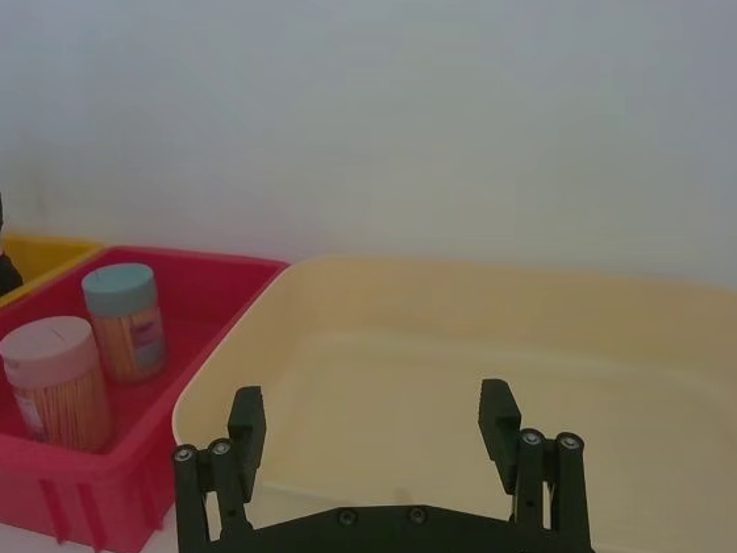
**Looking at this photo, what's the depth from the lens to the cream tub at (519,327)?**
42 centimetres

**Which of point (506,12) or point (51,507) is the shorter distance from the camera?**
point (51,507)

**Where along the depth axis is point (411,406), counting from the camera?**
37 centimetres

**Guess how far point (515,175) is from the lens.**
39 centimetres

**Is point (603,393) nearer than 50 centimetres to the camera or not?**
yes

